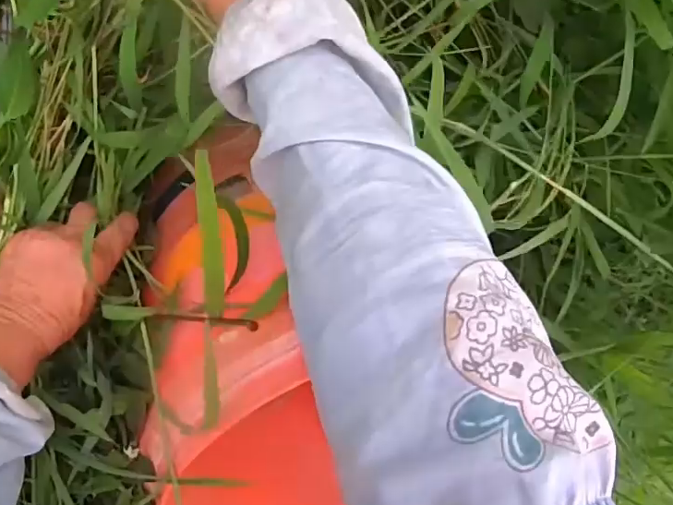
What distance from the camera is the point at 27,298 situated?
34.1 cm

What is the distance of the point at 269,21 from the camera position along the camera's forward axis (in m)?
0.270

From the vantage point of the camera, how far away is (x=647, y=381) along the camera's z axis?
0.419 m

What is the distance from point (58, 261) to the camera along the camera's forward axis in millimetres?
360

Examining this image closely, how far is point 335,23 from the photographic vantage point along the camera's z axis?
0.889 ft

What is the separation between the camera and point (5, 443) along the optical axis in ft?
0.882

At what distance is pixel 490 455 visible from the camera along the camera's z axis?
6.95 inches

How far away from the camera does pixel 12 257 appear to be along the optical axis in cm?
34.8

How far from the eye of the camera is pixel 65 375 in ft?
1.366
